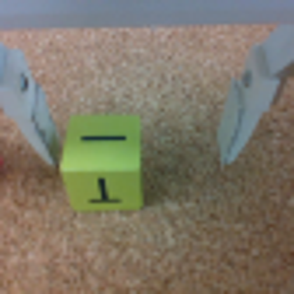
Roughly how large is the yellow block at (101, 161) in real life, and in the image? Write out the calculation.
True span ≈ 4.2 cm
Endpoints: (101, 117), (101, 208)
Span in the image = 208 - 117 = 91 px
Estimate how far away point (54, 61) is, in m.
0.25
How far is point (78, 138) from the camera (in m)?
0.16
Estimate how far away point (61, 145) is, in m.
0.20
